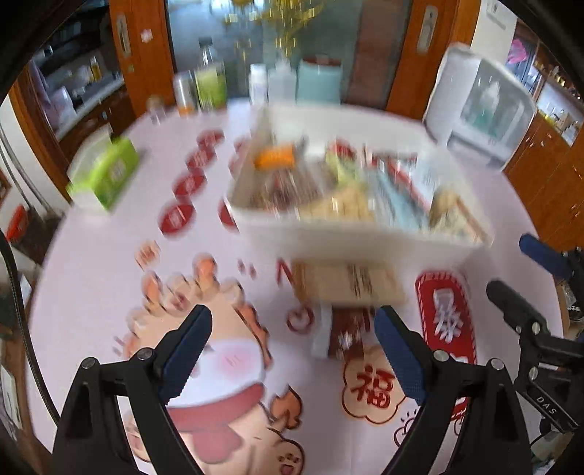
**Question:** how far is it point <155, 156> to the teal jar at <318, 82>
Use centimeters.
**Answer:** 36.8

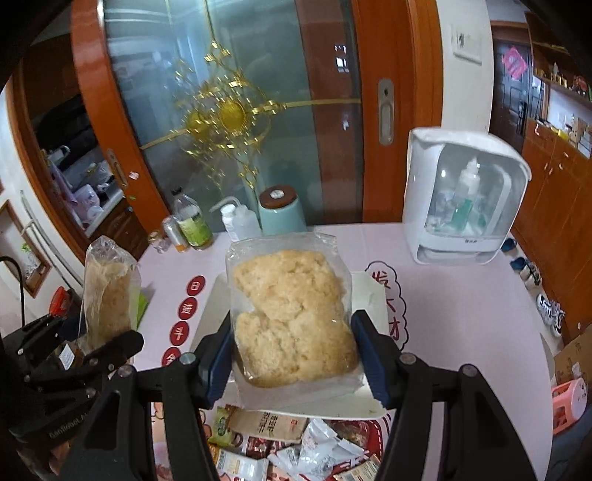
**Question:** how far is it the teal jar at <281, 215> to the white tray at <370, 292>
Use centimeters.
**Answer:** 24.9

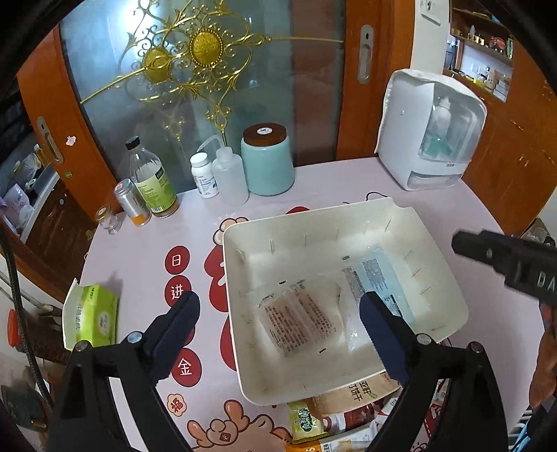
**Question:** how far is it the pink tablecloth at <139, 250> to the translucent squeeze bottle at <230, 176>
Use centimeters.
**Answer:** 25.4

